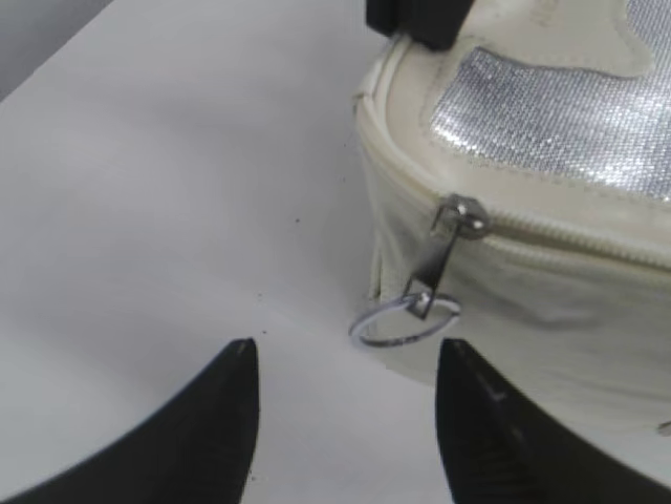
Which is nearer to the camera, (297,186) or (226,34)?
(297,186)

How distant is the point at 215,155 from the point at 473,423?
250mm

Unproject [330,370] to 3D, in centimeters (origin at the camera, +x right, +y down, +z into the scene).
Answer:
(-0.2, 6.2, 23.7)

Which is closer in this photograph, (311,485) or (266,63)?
(311,485)

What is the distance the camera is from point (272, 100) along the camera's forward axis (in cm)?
33.5

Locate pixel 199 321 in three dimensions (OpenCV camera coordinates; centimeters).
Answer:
(-6.6, 4.2, 25.1)

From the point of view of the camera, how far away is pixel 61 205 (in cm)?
29.0

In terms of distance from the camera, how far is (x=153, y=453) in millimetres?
73

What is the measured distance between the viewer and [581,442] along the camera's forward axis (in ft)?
0.25

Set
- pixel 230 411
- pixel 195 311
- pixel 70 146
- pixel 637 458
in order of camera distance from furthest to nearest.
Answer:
pixel 70 146 > pixel 195 311 > pixel 637 458 > pixel 230 411

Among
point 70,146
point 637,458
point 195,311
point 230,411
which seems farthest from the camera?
point 70,146

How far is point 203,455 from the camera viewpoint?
3.08 inches

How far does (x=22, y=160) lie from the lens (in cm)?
30.8

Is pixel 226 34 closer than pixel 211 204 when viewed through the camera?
No

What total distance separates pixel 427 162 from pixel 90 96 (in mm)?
290

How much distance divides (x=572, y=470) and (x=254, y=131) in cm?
28.0

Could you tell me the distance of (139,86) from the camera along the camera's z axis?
13.36 inches

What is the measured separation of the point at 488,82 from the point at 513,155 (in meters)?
0.02

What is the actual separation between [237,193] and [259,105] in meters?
0.07

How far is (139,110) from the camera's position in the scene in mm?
327

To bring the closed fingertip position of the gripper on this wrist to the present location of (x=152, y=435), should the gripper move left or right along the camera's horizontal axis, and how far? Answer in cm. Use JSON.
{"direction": "left", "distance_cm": 3.0}

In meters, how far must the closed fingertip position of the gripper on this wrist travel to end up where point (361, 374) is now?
0.12

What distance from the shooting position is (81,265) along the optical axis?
0.27 m

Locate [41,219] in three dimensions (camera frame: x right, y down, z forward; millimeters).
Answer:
(-161, -8, 286)

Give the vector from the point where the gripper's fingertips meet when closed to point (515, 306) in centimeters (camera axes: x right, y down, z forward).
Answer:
(4.3, -1.7, 1.1)

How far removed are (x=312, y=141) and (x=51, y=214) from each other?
15.3 centimetres

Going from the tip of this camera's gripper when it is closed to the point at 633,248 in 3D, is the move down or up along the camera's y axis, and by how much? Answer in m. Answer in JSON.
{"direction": "up", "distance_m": 0.033}
